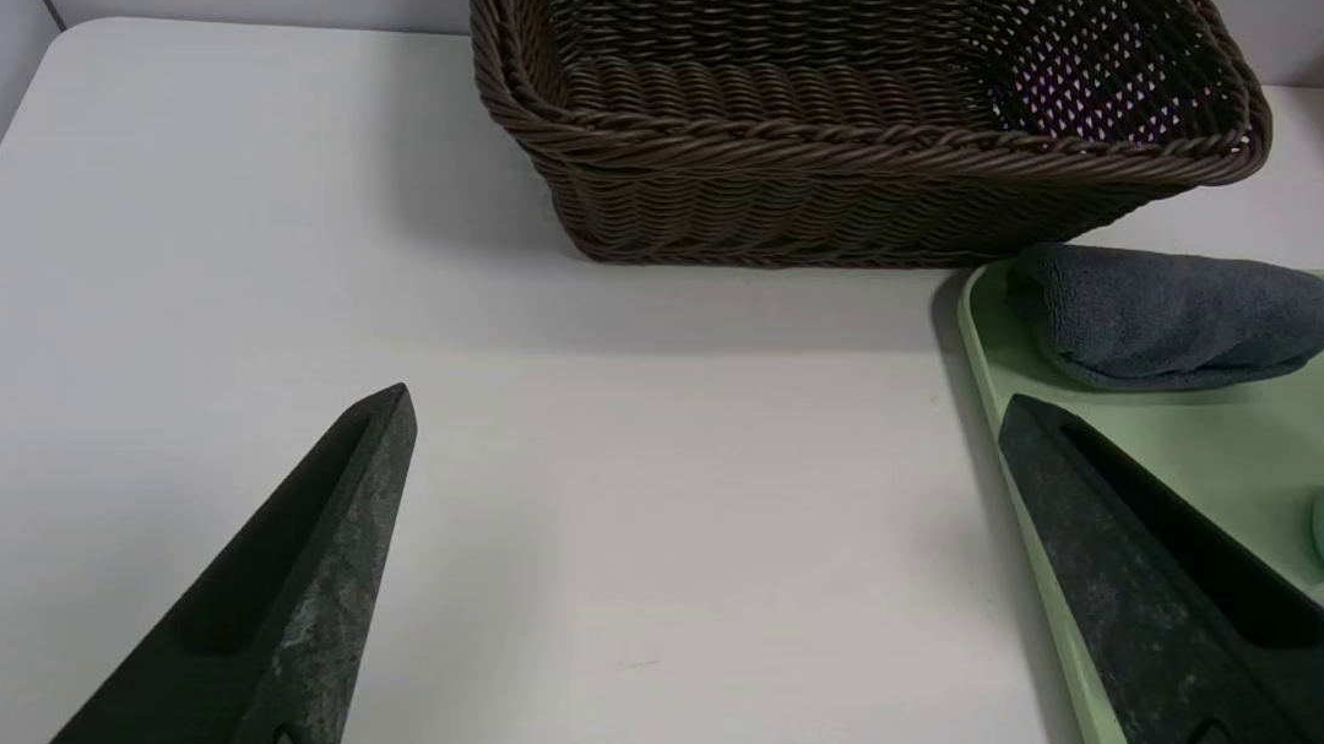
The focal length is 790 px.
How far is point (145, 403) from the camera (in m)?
0.299
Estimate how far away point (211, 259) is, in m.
0.337
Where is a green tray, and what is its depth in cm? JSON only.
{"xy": [1252, 443], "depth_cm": 34.1}
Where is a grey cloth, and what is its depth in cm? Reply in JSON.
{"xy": [1149, 320], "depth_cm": 31.3}
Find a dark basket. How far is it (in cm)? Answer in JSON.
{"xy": [761, 130], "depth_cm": 26.2}
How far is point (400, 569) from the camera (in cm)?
27.7
